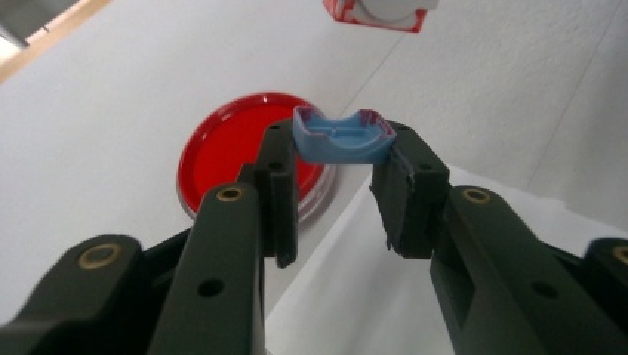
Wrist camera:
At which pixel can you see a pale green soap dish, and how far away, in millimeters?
I can't see the pale green soap dish here.
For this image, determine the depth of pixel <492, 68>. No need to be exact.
Approximately 164 mm.
